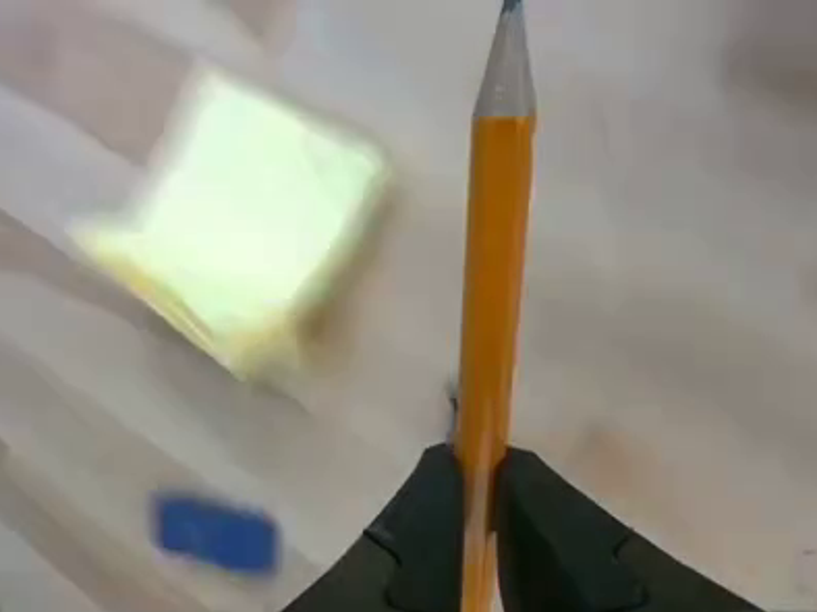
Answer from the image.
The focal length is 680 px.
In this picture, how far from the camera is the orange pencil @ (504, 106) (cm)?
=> About 8.0 cm.
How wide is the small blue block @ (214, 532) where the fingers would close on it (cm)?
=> Looks like 2.3 cm.
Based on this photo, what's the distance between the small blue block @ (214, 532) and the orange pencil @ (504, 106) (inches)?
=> Best guess: 8.0 in.
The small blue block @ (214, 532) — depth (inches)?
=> 9.5 in or so.
